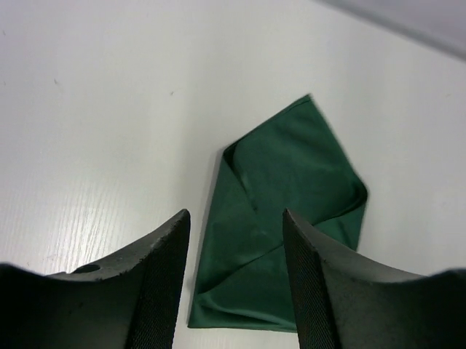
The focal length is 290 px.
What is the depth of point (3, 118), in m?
0.308
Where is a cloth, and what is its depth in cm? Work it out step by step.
Pixel: (288, 163)
Edges: (263, 329), (309, 97)
Span in pixels = sqrt((309 - 263)^2 + (329 - 97)^2) = 237 px
Actual span: about 33.4 cm
Distance from the camera = focal length * actual span / span in pixels = 290 * 33.4 / 237 = 40.9 cm
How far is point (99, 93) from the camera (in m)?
0.339
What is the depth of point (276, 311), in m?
0.373
